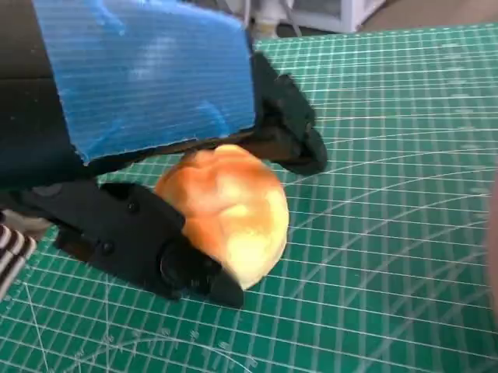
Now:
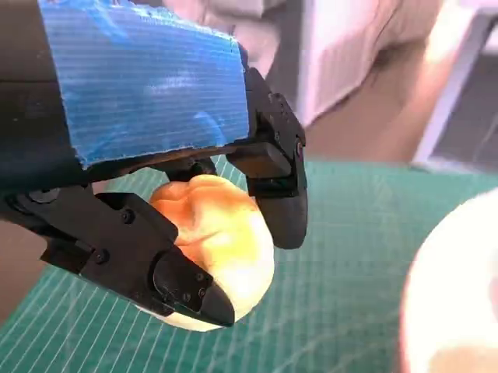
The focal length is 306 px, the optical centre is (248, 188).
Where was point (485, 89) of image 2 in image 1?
out of view
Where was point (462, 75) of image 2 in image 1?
out of view
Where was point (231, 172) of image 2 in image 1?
hidden
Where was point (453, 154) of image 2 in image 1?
out of view
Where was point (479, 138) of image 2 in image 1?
out of view
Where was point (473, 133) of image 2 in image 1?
out of view
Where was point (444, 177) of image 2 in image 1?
out of view
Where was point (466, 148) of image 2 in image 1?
out of view
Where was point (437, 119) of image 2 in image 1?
out of view
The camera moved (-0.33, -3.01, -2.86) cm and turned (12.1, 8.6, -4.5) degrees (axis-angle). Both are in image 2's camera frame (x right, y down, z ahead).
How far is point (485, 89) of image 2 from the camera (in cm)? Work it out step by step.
In image 1: out of view, so can't triangulate
Depth ~ 107.6 cm
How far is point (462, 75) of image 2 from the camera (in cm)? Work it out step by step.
In image 1: out of view, so can't triangulate
Depth ~ 107.7 cm
